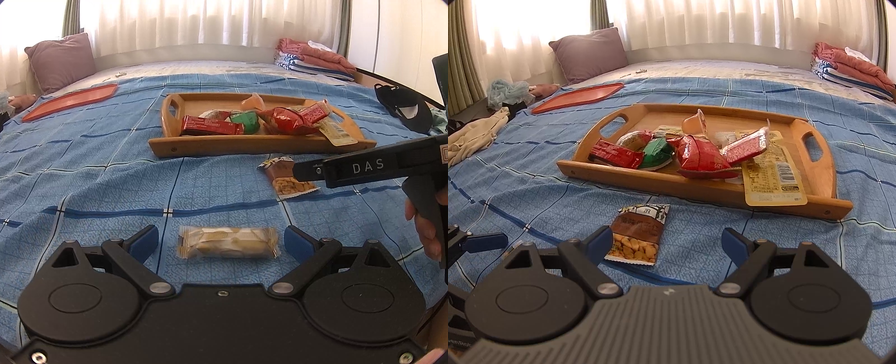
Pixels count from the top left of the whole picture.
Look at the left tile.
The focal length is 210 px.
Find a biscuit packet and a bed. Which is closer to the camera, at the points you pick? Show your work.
Biscuit packet: pixel (227, 246), depth: about 13.9 cm
Bed: pixel (84, 174), depth: about 22.2 cm
Depths: 13.9 < 22.2
Closer to the camera: biscuit packet
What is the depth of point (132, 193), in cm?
19.9
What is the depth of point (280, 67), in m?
1.377
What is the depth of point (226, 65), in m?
1.216
